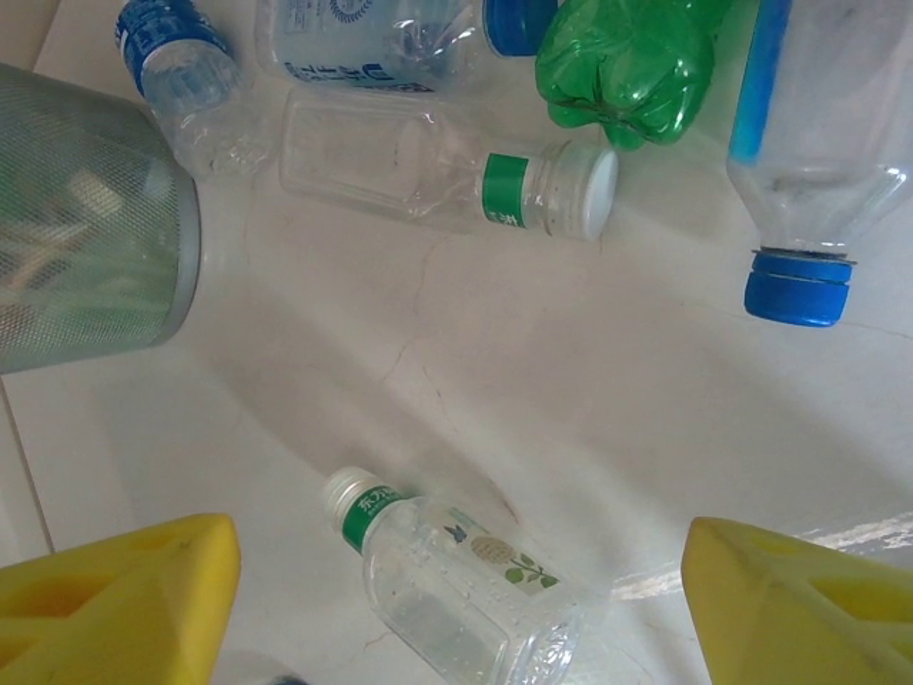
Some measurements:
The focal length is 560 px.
Judging by the camera view, is the leaf-print label located at <515, 564> within 0.25 m of the gripper's fingertips, straight-line?
(A) No (B) Yes
Answer:
(B) Yes
Pick the blue cap located at <801, 288> as your reference: is the blue-capped bottle located at <210, 117> to the left or to the right in the frame?
(A) right (B) left
Answer:
(B) left
Which side of the frame should the green bottle located at <622, 64> be slid toward to align with the gripper?
(A) left (B) right
Answer:
(A) left
Image-space vertical direction needed to move the green bottle located at <622, 64> onto the leaf-print label located at <515, 564>: up or down?
(A) down (B) up
Answer:
(A) down
Is the green bottle located at <622, 64> a place that the blue-capped bottle located at <210, 117> reaches by moving closer to the camera or farther from the camera?
(A) closer (B) farther
Answer:
(A) closer
